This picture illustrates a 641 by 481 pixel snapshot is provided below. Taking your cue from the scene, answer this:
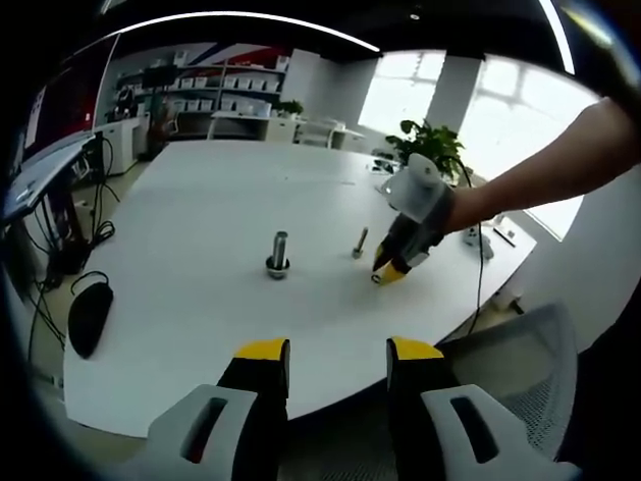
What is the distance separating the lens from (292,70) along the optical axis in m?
3.90

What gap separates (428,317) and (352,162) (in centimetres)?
94.0

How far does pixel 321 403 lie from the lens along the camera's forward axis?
0.17 m

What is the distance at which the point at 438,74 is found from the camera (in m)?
2.17

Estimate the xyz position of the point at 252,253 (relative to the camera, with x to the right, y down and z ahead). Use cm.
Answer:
(-11.1, 2.0, 33.9)

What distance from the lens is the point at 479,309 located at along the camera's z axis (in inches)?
13.40

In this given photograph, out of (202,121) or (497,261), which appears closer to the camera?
(497,261)

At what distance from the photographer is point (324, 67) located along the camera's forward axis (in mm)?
4084

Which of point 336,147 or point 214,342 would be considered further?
point 336,147

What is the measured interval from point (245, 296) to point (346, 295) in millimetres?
146

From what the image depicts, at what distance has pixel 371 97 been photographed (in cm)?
350.1

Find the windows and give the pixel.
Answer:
(485, 109)

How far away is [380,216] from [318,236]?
23.5 cm

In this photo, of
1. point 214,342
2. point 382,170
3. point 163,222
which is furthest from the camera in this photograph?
point 382,170

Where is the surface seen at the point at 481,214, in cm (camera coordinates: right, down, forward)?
(21.8, -3.7, 23.3)

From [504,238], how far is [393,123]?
3.10 meters

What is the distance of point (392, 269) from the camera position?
313 mm

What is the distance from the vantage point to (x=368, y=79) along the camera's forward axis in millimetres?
3479

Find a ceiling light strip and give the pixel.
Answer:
[241, 13]
